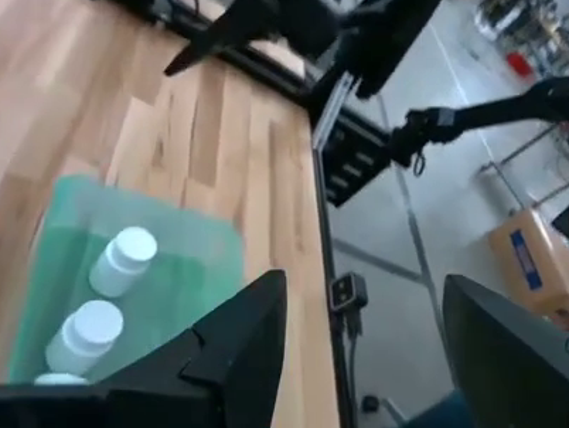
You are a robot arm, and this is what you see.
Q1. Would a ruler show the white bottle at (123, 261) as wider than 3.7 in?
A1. no

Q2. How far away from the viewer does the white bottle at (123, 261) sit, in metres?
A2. around 0.403 m

